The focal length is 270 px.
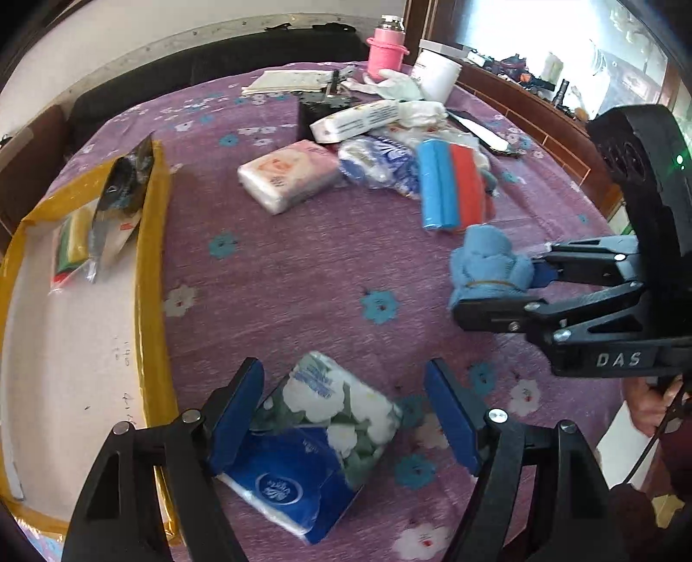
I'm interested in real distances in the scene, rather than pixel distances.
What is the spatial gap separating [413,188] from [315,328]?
0.472ft

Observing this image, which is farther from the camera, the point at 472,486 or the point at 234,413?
the point at 472,486

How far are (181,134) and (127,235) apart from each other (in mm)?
219

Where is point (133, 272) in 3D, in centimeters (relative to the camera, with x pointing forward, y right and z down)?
(15.0, -15.5, -1.3)

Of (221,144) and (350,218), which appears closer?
(350,218)

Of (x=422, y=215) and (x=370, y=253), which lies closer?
(x=370, y=253)

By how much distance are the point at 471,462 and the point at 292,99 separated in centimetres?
49.2

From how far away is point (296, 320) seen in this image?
148 millimetres

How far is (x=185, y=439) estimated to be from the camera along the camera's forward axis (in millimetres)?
59

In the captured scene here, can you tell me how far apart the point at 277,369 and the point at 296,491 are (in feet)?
0.220

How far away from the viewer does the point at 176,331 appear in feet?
0.442

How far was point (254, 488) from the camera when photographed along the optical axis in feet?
0.244

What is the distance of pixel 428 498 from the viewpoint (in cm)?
9.8

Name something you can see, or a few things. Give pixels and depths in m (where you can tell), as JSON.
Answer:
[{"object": "pink tissue pack", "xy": [290, 177], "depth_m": 0.185}, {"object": "yellow-rimmed tray", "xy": [151, 268], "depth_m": 0.128}, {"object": "pink bottle", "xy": [386, 47]}, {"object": "dark packet", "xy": [120, 186]}, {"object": "purple flowered tablecloth", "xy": [281, 276], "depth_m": 0.164}]

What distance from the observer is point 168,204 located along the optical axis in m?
0.191

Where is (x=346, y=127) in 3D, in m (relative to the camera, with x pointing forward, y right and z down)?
(0.193, 0.002, -0.137)

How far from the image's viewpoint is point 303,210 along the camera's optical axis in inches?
7.84

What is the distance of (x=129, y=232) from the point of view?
0.147 metres
